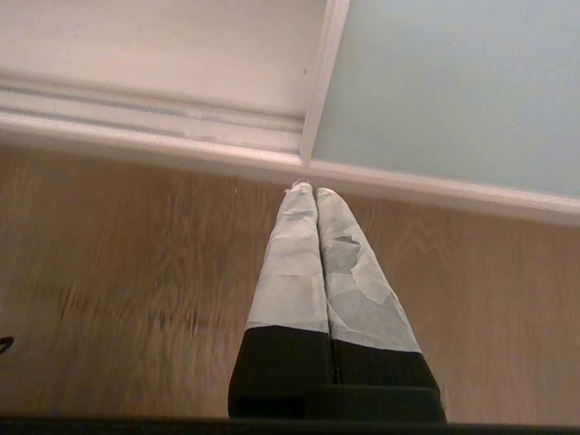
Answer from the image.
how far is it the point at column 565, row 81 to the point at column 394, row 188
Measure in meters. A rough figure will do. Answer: 0.30 meters.
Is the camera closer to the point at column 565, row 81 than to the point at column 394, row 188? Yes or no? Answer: Yes.
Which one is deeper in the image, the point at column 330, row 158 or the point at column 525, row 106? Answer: The point at column 330, row 158.
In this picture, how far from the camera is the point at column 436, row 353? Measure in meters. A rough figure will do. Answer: 0.64 meters.
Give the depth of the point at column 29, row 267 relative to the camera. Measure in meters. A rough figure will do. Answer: 0.64 meters.
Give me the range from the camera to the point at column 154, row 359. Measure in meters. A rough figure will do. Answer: 0.61 meters.
